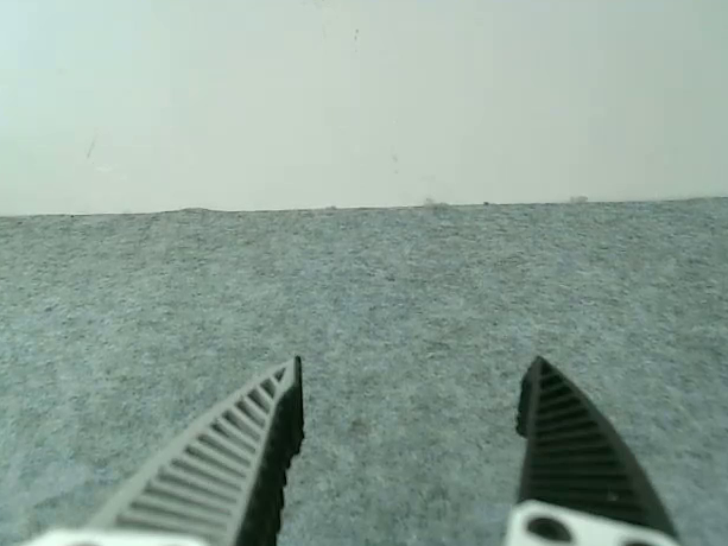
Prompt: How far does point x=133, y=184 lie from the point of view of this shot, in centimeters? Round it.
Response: 41 cm

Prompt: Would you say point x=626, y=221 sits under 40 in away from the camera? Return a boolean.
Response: true

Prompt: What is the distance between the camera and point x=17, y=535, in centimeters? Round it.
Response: 19 cm

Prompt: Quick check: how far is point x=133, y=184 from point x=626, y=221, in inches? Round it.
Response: 15 in

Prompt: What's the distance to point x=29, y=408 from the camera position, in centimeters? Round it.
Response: 25 cm

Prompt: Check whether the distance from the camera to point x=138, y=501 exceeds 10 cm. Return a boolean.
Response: false

